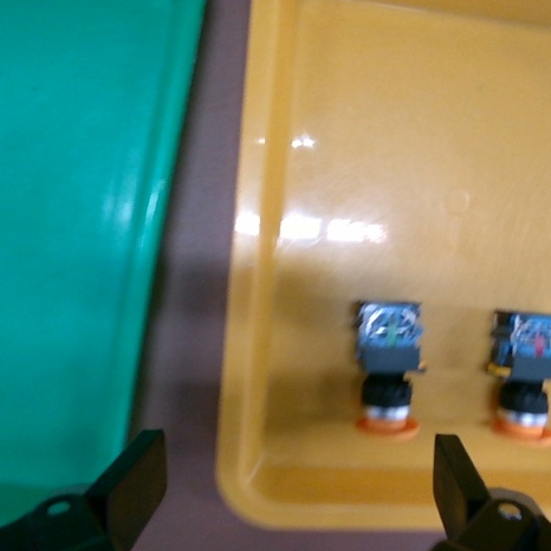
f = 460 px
<question>Can you see if the green tray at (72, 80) is left of the fingertips?</question>
<answer>yes</answer>
<question>What vertical correction in the tool frame aligns the tool tip with the green tray in cm? Count up as positive.</question>
<answer>15.9</answer>
<question>How far is the green tray beyond where the jaws currently end, along the gripper axis in cm?</question>
<answer>11.1</answer>
